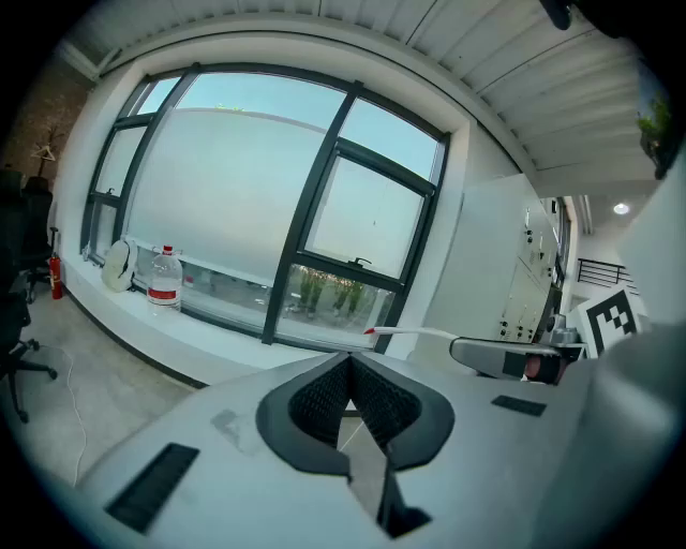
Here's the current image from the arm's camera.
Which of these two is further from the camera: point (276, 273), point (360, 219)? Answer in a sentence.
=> Given point (276, 273) and point (360, 219), the farther one from the lens is point (360, 219).
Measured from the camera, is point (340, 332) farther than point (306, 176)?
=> yes
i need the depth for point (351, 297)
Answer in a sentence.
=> The distance between the lens and point (351, 297) is 1248 millimetres.
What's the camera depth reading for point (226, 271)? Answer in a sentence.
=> The estimated depth of point (226, 271) from the camera is 1020 millimetres.
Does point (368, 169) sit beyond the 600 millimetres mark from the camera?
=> yes
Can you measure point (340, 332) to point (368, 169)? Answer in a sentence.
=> The segment joining point (340, 332) and point (368, 169) has a length of 1317 millimetres.
